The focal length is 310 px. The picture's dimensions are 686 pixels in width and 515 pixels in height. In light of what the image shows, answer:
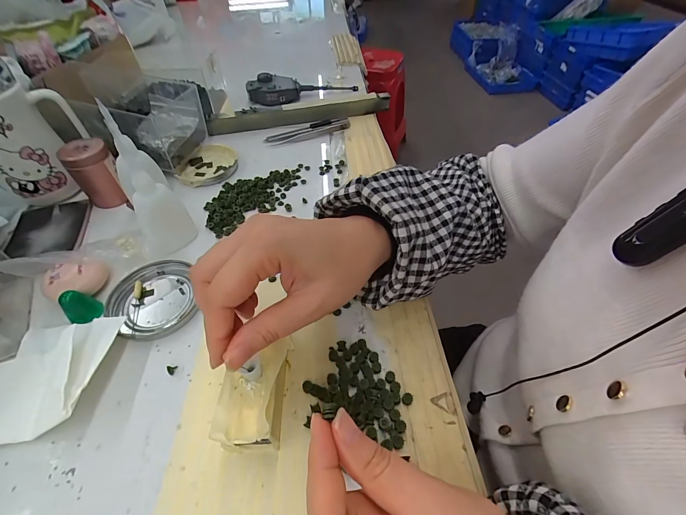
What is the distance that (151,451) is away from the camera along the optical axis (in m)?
0.21

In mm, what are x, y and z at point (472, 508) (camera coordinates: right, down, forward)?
(54, 106, 133)

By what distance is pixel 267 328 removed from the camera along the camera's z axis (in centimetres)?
18.0

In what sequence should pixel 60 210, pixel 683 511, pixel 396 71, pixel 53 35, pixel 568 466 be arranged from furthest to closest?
1. pixel 396 71
2. pixel 53 35
3. pixel 60 210
4. pixel 568 466
5. pixel 683 511

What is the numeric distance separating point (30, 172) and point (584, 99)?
254.6 cm

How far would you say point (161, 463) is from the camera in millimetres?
205

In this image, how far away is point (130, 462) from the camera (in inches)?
8.05

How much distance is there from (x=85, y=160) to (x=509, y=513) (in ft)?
1.50

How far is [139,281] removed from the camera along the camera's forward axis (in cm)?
29.0

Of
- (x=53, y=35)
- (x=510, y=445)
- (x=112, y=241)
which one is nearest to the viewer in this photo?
(x=510, y=445)

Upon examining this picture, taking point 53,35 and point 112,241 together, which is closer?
point 112,241

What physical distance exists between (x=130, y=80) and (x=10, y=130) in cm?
25.0

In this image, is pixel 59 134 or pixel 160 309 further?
pixel 59 134

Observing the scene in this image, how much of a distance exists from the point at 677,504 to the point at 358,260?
7.16 inches

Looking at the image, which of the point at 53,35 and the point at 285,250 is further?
the point at 53,35

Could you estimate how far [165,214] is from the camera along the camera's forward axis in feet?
0.99

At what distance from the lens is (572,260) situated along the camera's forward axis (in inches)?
8.50

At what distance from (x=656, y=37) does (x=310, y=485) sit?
8.817 ft

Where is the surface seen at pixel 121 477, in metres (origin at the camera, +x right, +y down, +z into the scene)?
(-0.140, 0.139, 0.199)

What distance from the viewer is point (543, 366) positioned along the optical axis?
21.6 centimetres

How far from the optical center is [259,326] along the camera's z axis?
7.05 inches

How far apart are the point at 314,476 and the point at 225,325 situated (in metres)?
0.09

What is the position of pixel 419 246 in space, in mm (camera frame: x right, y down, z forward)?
(52, -7, 215)
